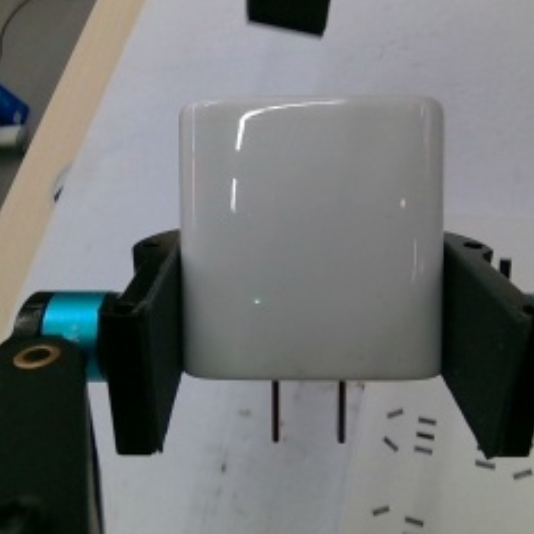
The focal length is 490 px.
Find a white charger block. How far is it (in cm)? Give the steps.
Position in the image: (311, 177)
Edge pixels: (312, 98), (312, 379)
Size in the image = 379 - 98 = 281 px
True size ≈ 4.4 cm
Depth = focal length * true size / size in the image = 490 * 4.4 / 281 = 7.7 cm
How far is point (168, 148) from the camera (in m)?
0.389
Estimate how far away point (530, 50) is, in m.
0.308
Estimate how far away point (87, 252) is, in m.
0.378
